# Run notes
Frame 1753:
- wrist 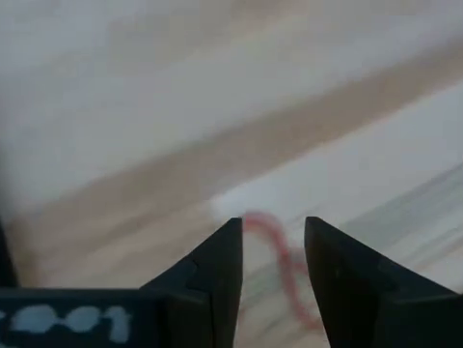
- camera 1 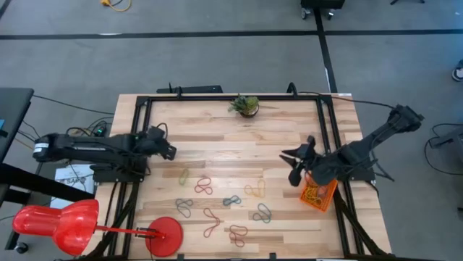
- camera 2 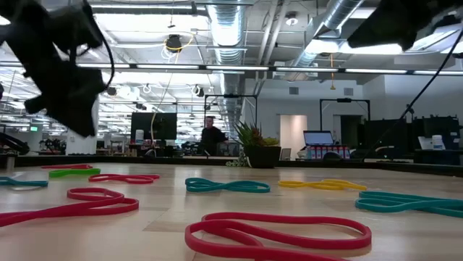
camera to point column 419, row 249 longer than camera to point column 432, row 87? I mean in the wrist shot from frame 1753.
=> No.
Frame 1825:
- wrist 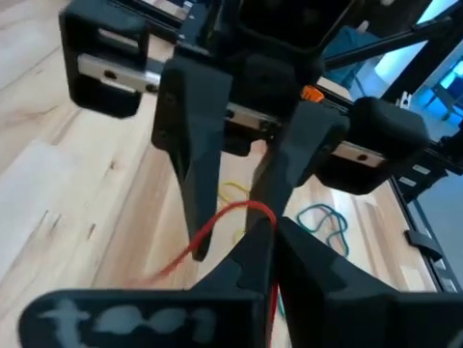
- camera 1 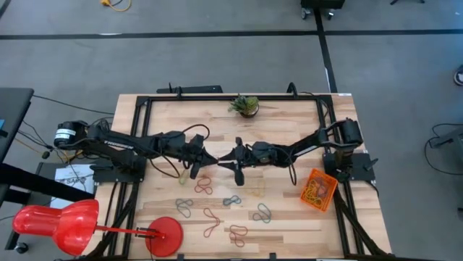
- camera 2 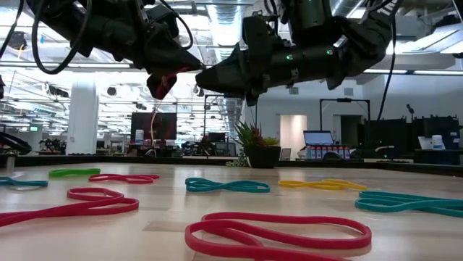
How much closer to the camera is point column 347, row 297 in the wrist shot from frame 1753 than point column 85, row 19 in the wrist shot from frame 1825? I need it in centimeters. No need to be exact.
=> 6 cm.
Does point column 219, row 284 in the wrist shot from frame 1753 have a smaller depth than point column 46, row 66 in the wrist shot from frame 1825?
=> Yes.
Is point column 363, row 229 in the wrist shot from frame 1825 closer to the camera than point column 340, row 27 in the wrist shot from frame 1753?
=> No.
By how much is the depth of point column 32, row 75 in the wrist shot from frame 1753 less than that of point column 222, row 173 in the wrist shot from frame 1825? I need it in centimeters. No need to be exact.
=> 18 cm.
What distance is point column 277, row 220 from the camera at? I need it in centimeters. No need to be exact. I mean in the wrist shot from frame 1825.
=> ~10 cm.
